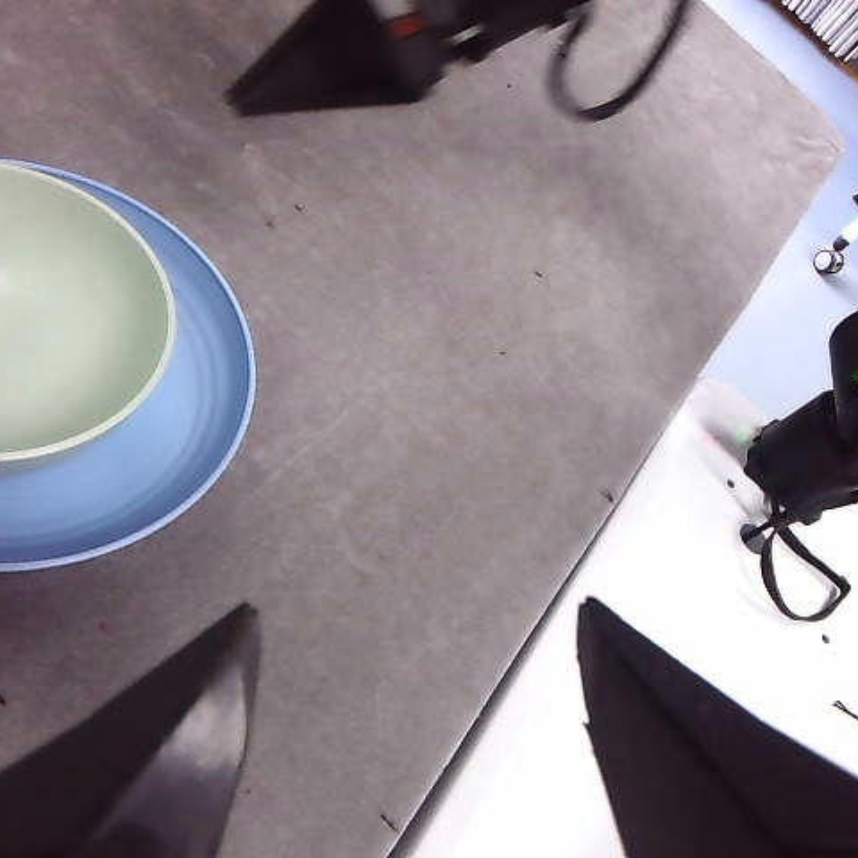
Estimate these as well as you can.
Prompt: Suppose another picture is butted against this photo's left edge. Is the blue plate located at (79, 508) nearer that shared border than the opposite edge?
Response: yes

Prompt: To centre the blue plate located at (79, 508) by extending the frame, which side should I extend, right or left?
Response: left

